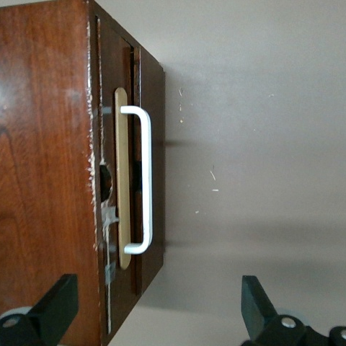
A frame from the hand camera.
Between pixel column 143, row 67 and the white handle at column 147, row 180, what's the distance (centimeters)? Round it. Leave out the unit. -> 15
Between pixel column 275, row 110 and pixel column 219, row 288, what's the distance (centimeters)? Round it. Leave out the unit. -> 30
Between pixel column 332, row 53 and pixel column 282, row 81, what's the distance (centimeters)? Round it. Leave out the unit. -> 7
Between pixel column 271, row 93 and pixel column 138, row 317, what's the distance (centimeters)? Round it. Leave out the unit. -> 44
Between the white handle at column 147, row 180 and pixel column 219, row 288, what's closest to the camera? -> white handle at column 147, row 180
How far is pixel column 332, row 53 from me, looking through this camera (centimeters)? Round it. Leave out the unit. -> 39
